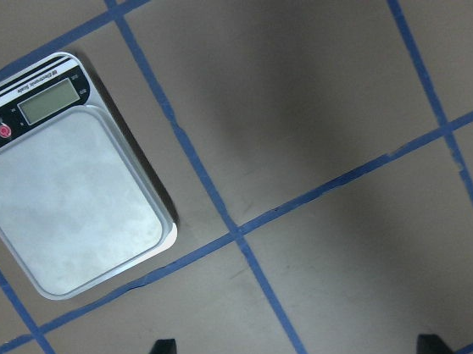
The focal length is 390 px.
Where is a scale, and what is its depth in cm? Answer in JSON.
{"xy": [75, 178], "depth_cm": 35.5}
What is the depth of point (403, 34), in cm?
38.1
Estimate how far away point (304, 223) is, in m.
0.409
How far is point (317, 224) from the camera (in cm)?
41.0
